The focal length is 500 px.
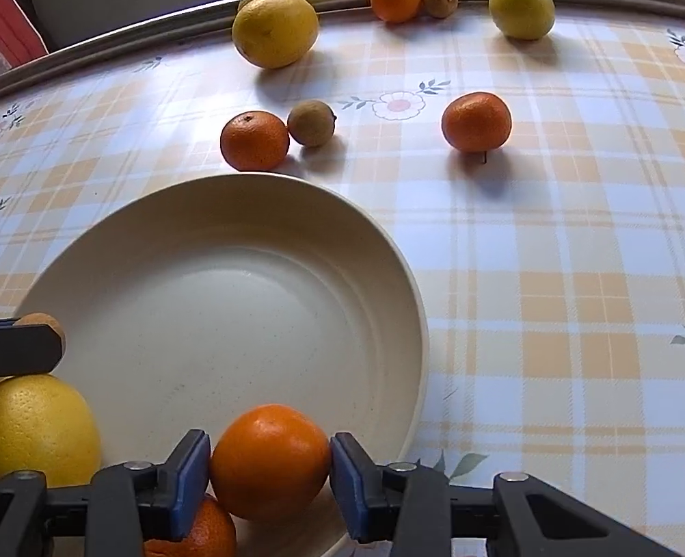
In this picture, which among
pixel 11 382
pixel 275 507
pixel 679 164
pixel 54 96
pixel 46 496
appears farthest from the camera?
pixel 54 96

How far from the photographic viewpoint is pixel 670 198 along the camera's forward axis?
0.712 feet

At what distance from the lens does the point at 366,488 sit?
0.321ft

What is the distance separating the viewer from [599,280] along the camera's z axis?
20.0cm

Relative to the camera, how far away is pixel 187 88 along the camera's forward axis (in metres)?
0.36

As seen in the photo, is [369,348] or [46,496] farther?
[369,348]

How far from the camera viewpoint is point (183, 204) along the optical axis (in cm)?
24.1

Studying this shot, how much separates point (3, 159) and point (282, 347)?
0.36 m

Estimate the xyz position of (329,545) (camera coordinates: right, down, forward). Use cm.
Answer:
(-0.2, 7.2, 12.6)

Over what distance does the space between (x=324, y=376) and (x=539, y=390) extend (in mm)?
83

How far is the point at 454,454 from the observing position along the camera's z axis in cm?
17.1

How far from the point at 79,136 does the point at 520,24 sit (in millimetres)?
343

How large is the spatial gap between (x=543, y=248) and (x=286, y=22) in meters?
0.22

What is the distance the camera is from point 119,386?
0.689ft

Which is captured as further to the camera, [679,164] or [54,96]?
[54,96]

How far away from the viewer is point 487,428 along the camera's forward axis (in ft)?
0.57

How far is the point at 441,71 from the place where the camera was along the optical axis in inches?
12.19

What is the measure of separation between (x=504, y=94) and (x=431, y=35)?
93mm

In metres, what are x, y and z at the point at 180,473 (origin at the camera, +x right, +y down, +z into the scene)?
(-0.034, 0.042, 0.100)

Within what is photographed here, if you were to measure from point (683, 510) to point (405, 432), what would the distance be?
0.11 meters

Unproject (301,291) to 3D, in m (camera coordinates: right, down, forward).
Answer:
(-0.018, 0.006, 0.221)

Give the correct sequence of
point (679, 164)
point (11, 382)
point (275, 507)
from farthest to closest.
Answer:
point (679, 164)
point (11, 382)
point (275, 507)

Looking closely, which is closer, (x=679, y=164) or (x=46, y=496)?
(x=46, y=496)
